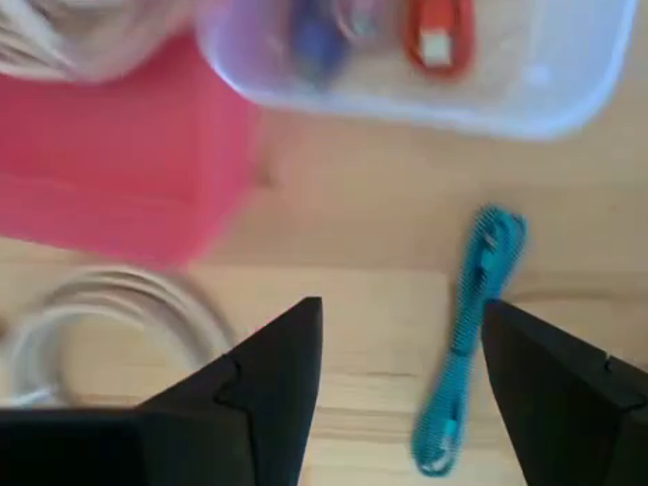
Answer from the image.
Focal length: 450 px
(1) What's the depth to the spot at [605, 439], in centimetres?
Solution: 5.9 cm
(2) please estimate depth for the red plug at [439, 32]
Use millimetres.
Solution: 194 mm
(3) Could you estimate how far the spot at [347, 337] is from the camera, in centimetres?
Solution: 27.4 cm
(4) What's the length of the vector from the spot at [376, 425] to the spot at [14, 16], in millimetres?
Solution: 284 mm
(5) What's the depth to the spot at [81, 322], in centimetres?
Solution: 30.5 cm
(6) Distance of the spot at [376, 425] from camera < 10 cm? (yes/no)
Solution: no
